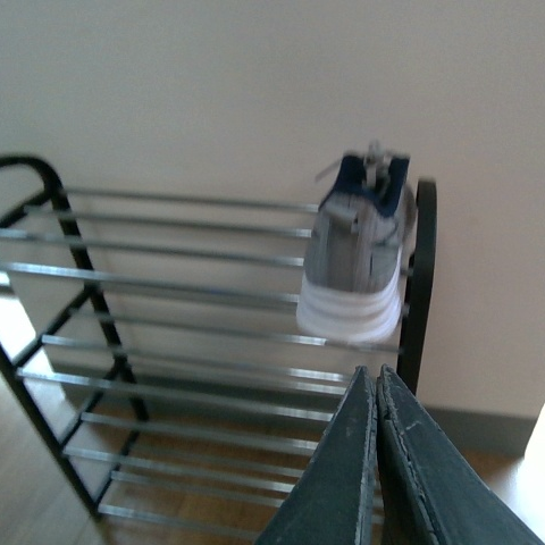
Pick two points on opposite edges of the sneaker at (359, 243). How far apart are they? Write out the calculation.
Real span ≈ 7.2 cm
Endpoints: (311, 237), (403, 250)
Span in the image = √((403 − 311)² + (250 − 237)²) = 93 px
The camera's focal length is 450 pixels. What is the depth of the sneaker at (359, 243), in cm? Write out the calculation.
Depth = focal length × real span ÷ span in the image = 450 × 7.2 ÷ 93 = 34.8 cm
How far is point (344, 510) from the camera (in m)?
0.061
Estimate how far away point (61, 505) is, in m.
0.765
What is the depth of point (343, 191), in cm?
31.8
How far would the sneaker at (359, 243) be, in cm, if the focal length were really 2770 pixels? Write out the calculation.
Depth = focal length × real span ÷ span in the image = 2770 × 7.2 ÷ 93 = 214.5 cm
